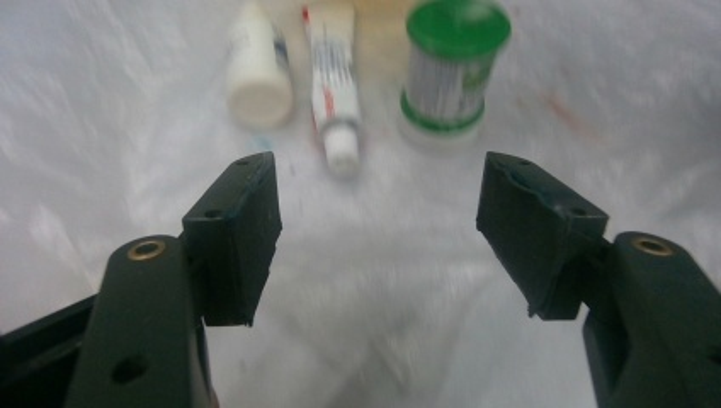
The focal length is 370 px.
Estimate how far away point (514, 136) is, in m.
0.179
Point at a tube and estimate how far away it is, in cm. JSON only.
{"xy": [329, 17], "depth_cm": 21.8}
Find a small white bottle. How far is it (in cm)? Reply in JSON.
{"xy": [259, 70], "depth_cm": 16.9}
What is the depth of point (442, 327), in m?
0.134
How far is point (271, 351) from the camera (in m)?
0.130
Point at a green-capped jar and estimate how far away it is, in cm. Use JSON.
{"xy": [459, 29], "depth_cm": 13.9}
